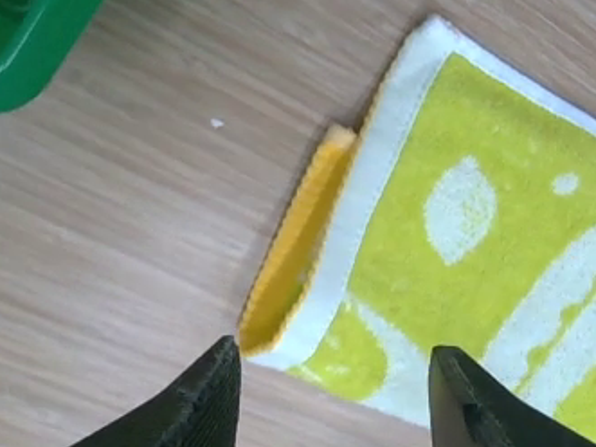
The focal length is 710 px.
What distance separates the point at [218, 114] from the camera?
245 mm.
between the point at [58, 83] and the point at [541, 292] which is further from camera
The point at [541, 292].
quick q: the point at [416, 328] under 200 mm from the cam? Return a boolean.
False
Depth of the point at [29, 164] from the viewer?
242 mm.
What's the length of the vector from the point at [416, 328] to the point at [218, 114]?
110 mm.
From this vantage point, how far off is the point at [395, 62]?
245 mm.
What's the depth of the point at [499, 217] in this frame?
266 mm.
